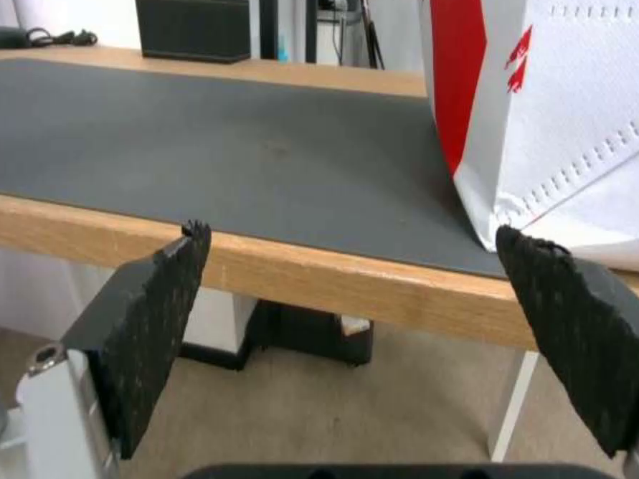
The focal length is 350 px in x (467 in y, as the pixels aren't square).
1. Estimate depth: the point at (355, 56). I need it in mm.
It's roughly 2693 millimetres from the lens.
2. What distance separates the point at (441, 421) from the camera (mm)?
About 1098 millimetres from the camera.
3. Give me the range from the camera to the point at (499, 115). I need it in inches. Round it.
Depth: 8 inches.
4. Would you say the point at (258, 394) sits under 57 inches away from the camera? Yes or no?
Yes
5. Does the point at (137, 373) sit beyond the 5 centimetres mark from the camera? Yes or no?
Yes
